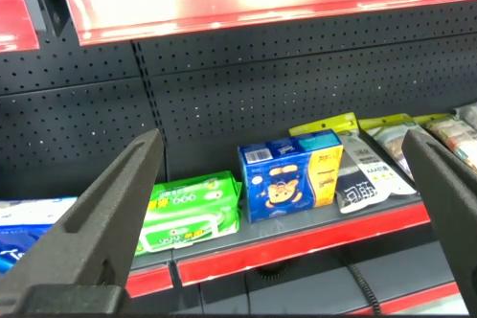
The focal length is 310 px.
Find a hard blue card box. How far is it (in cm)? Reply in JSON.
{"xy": [289, 174], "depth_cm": 49.2}
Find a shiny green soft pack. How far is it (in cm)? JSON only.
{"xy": [190, 213], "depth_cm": 45.9}
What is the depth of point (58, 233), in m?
0.08
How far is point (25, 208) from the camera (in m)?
0.42
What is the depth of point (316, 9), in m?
0.26
